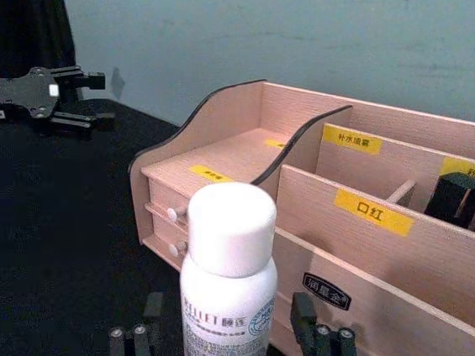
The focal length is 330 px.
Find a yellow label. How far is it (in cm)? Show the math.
Location: (360, 206)
Opposite edges: (337, 197), (410, 228)
Size in the image = √((410 - 337)² + (228 - 197)²) = 79 px
Actual size ≈ 4.9 cm
Distance = focal length × actual size / size in the image = 330 × 4.9 / 79 = 20.5 cm
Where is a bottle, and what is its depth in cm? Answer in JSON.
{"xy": [229, 272], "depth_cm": 13.0}
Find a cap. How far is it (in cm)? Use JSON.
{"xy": [230, 215], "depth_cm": 12.4}
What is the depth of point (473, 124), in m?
0.252
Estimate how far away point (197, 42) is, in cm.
55.1
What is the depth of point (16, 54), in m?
0.814
